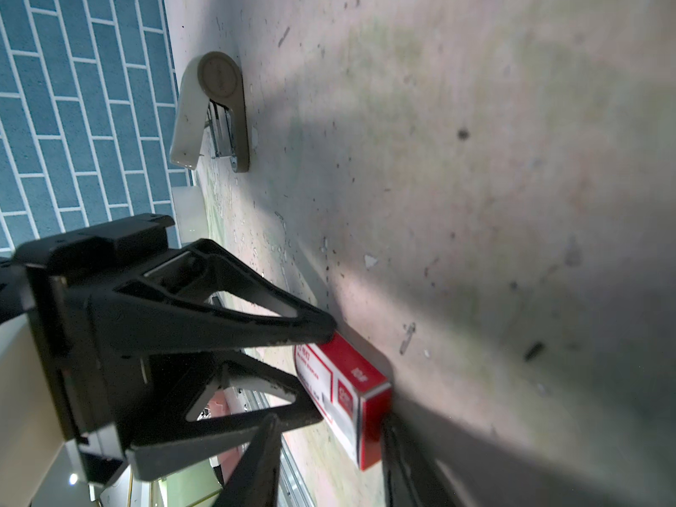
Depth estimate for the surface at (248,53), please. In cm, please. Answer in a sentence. Measured from the camera, the surface at (248,53) is 16.8 centimeters away.
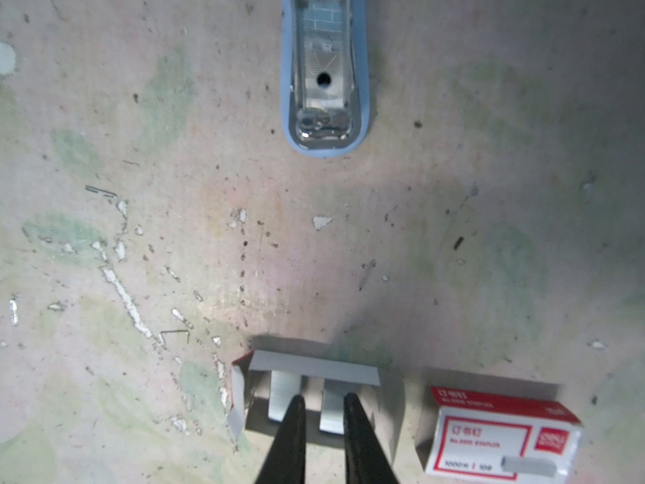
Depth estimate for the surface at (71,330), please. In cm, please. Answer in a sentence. Measured from the camera, the surface at (71,330) is 11.7 centimeters away.
